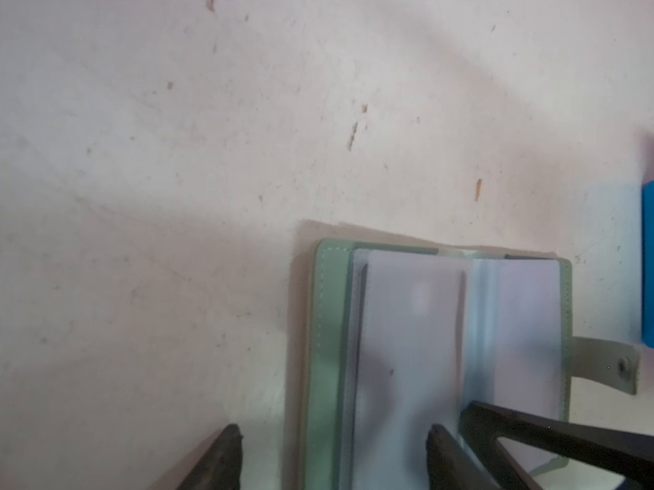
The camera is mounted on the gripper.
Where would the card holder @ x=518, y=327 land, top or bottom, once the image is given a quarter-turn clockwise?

bottom

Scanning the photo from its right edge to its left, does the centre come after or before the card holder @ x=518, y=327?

after

